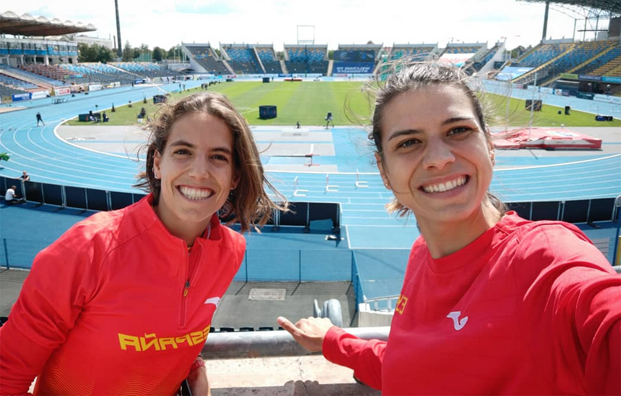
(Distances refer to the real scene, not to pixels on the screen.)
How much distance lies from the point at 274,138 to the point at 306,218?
14.8 meters

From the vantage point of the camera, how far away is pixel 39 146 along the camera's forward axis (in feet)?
88.3

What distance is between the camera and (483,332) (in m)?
1.34

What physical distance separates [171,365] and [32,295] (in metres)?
0.66

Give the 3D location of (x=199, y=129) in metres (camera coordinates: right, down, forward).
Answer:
(-0.52, -0.32, 2.21)

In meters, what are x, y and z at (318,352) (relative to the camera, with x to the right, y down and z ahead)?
(0.04, 0.78, 2.37)

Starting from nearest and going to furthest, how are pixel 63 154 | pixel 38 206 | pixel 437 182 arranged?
pixel 437 182 → pixel 38 206 → pixel 63 154

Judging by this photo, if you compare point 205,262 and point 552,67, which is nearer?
point 205,262

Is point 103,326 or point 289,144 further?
point 289,144

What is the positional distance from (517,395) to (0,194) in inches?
824

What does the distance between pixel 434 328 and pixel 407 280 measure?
17.3 inches

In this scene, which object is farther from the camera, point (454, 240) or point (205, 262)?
point (205, 262)

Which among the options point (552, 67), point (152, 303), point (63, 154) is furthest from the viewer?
point (552, 67)

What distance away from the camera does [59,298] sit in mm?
1764

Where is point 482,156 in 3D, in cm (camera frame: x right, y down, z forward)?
(61, -15, 167)

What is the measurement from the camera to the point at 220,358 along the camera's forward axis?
2258mm

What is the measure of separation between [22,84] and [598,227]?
59314 mm

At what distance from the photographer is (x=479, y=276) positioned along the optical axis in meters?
1.50

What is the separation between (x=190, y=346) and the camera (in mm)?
2105

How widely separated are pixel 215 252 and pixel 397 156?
1.04 meters

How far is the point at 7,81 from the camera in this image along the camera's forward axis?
5316 centimetres

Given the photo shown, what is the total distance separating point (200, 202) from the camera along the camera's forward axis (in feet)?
7.15

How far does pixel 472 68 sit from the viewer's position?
6.93ft
